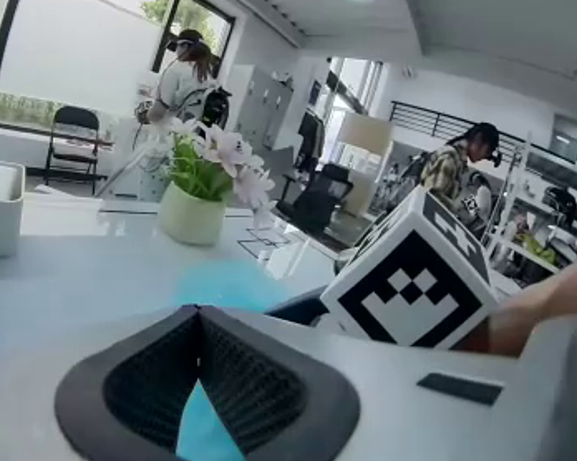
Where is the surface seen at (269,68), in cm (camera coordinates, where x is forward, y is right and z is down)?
(332.2, -14.7, -238.4)

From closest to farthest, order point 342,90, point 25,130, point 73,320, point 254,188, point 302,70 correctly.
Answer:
point 73,320 < point 254,188 < point 25,130 < point 302,70 < point 342,90

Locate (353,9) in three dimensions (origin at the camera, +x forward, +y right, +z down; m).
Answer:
(2.393, 0.987, -2.481)

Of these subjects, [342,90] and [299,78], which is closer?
[299,78]

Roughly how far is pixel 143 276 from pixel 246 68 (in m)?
3.118

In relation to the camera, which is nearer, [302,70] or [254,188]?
[254,188]

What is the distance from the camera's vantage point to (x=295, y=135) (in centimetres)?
381.7

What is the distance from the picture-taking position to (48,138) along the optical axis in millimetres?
1572

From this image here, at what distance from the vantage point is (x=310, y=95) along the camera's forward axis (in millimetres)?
4406

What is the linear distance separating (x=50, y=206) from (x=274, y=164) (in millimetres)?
3353

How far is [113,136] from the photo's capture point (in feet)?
7.402

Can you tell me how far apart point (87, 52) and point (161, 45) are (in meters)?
0.887

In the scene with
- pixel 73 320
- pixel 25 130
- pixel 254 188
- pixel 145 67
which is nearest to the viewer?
pixel 73 320

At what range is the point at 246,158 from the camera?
1.245 feet

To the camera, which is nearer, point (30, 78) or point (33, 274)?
point (33, 274)

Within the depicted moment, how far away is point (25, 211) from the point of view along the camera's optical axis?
0.221 metres

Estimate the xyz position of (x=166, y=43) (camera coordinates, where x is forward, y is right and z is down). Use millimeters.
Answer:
(2151, -1271, -2166)

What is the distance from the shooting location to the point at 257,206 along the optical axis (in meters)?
0.415

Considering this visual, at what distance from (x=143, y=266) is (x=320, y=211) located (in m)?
2.498

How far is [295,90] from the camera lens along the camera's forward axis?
3.443 meters

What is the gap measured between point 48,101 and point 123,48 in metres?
1.028

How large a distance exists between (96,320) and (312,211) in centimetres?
262.7

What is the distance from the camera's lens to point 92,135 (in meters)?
1.864
